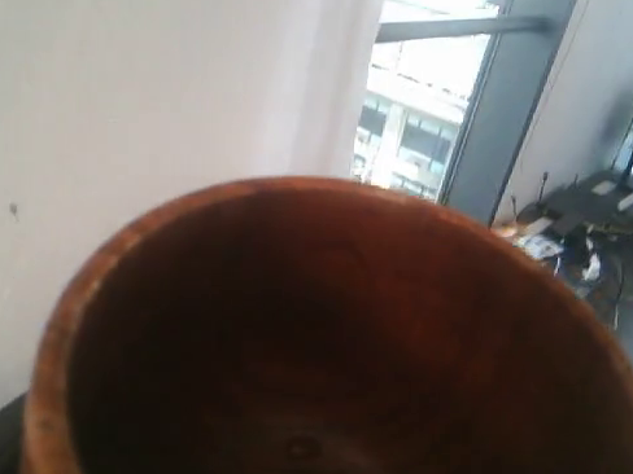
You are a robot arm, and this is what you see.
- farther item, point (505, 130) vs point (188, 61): Point (505, 130)
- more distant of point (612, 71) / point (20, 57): Point (612, 71)
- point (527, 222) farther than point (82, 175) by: 198.5 cm
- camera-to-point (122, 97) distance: 49.8 cm
